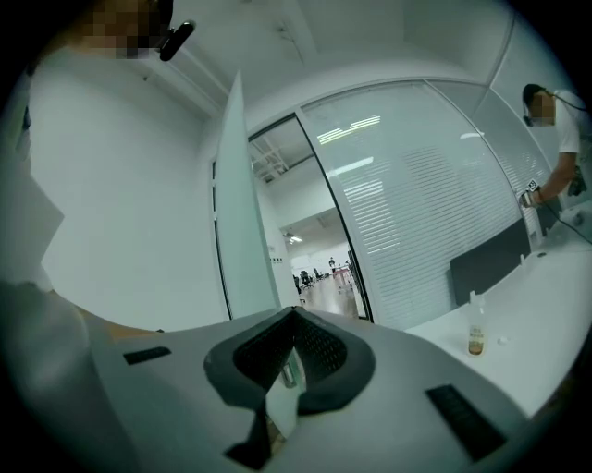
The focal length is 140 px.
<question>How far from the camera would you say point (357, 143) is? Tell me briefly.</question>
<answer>Around 70.3 cm.</answer>
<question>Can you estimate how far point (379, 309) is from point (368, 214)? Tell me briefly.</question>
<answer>Best guess: 45.8 cm.</answer>
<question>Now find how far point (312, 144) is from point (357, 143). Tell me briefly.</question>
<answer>Approximately 28.2 cm.</answer>
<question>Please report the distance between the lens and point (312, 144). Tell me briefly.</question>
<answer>Estimated at 79.4 cm.</answer>
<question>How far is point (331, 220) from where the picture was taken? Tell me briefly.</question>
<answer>Approximately 339.9 cm.</answer>
